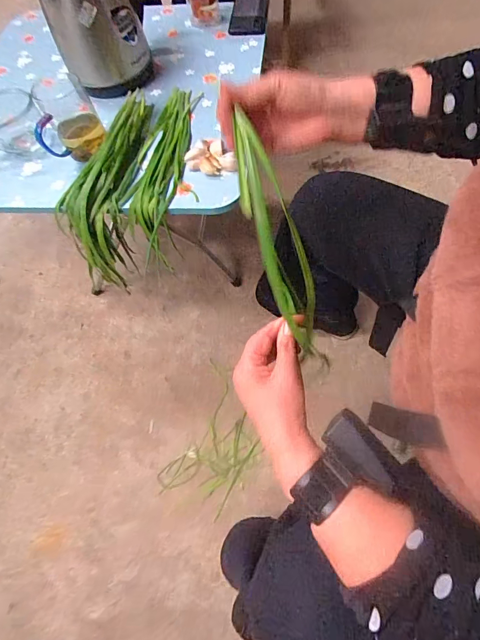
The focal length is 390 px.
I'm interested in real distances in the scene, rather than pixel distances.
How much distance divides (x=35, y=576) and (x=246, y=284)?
2.458 feet

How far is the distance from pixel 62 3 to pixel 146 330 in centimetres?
69.3

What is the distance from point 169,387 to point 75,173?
1.807 feet

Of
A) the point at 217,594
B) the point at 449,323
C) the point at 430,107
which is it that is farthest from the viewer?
the point at 217,594

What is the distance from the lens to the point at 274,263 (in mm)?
383

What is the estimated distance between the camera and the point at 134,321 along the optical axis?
1038 mm

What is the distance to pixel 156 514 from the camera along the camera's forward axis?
0.841 metres

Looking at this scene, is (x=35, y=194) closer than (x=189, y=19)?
Yes

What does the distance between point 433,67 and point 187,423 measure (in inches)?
32.08

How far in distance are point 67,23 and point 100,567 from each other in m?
0.942

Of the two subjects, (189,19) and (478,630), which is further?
(189,19)

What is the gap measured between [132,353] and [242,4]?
0.836m

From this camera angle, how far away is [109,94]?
25.85 inches

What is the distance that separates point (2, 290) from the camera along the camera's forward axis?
1.095m

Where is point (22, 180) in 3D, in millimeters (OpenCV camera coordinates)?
(-332, -218, 600)

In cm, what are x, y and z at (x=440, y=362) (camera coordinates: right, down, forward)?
(13.1, 2.6, 24.9)

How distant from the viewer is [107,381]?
3.216ft

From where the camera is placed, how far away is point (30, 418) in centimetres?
95.3

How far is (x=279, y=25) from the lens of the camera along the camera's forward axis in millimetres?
1504

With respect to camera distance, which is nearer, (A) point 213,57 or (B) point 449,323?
(B) point 449,323

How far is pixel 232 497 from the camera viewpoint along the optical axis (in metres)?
0.843

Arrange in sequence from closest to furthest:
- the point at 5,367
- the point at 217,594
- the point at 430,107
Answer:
the point at 430,107, the point at 217,594, the point at 5,367

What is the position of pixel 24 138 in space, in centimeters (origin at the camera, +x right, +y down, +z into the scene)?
(-33.8, -29.0, 60.8)
